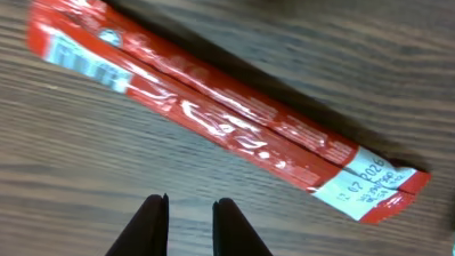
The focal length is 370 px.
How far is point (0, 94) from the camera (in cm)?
16.2
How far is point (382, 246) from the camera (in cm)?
16.2
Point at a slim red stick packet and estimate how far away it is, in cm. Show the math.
Position in the image: (86, 39)
Opposite edges: (32, 9), (409, 203)
Size in pixels = √((409 - 32)² + (203 - 9)²) = 424 px
Actual size ≈ 15.6 cm
Depth = focal length × actual size / size in pixels = 370 × 15.6 / 424 = 13.6 cm
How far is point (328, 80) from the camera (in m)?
0.129
